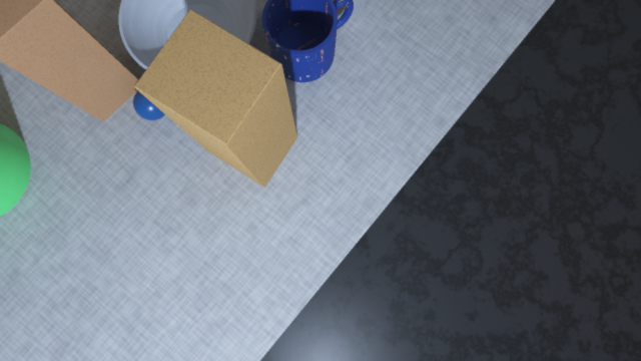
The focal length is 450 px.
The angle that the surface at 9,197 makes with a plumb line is 3 degrees.
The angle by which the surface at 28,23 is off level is 89 degrees.
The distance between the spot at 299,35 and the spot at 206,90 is 0.281 meters.
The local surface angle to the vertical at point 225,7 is 51 degrees.
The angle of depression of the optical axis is 81 degrees.
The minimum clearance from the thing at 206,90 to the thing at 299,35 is 0.059 meters.
